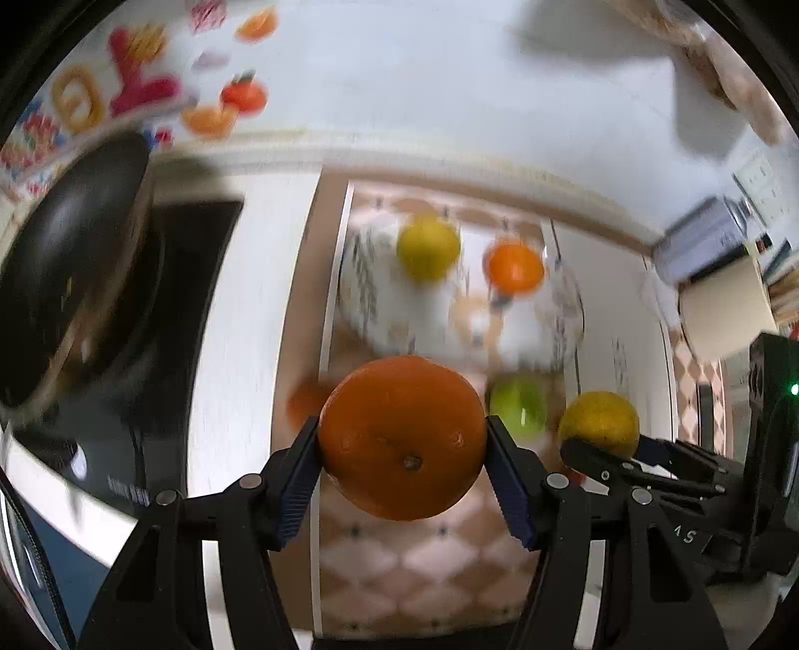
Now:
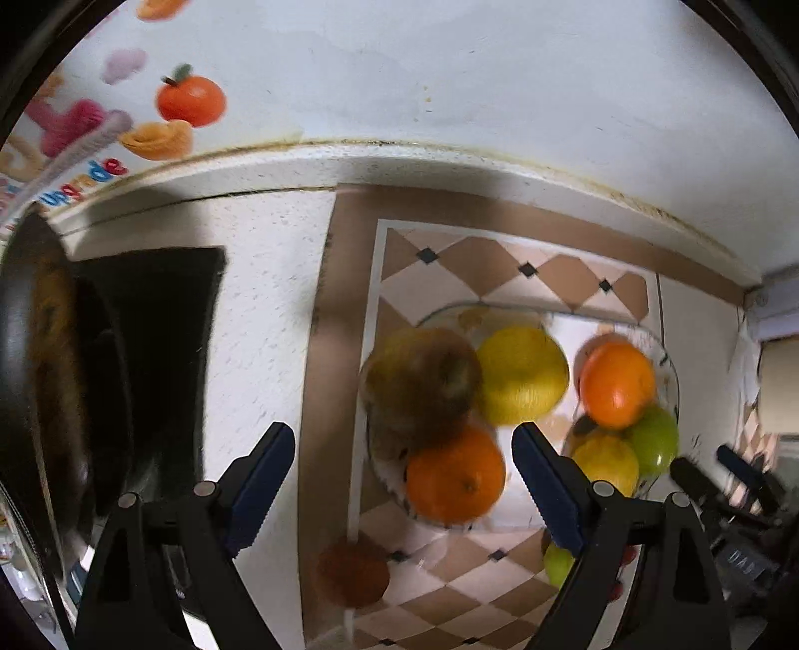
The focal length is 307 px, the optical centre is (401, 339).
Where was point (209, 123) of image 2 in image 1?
[251, 113]
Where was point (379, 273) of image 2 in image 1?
[347, 214]
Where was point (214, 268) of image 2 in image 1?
[235, 210]
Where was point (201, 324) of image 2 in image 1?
[221, 241]
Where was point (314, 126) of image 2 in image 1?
[315, 124]
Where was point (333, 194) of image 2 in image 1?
[320, 168]
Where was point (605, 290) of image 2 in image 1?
[506, 228]
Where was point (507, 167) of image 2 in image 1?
[430, 150]
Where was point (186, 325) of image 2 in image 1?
[208, 242]
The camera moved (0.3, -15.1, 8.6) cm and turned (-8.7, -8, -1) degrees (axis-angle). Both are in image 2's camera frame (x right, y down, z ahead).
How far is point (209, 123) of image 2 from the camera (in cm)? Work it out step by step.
Same point in image 1: (251, 113)
Lens distortion: too large to triangulate
Depth: about 15.5 cm
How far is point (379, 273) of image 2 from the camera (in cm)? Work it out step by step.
Same point in image 1: (347, 214)
Lens distortion: too large to triangulate
Depth: about 22.8 cm
